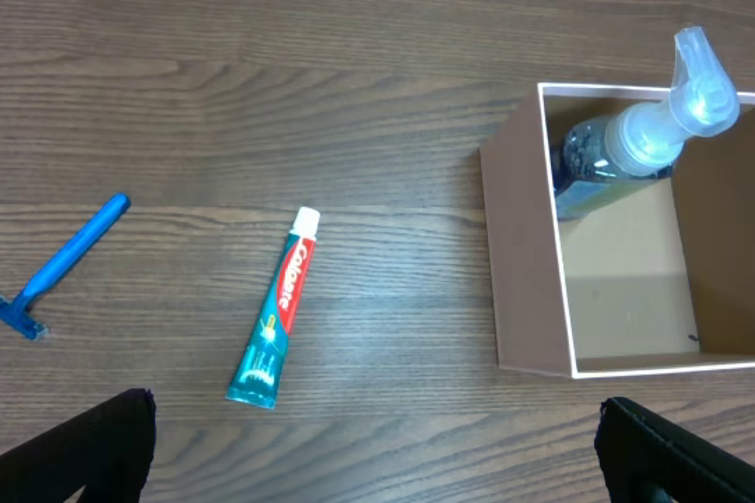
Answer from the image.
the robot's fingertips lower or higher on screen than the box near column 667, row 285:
lower
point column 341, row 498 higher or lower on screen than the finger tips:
lower
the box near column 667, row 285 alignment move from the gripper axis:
10 in right / 5 in down
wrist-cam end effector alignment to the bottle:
6 in right / 0 in up
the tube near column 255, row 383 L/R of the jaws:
left
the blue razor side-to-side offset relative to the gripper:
10 in left
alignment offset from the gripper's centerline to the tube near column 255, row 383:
3 in left / 6 in down
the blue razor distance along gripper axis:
7 in
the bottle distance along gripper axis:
8 in
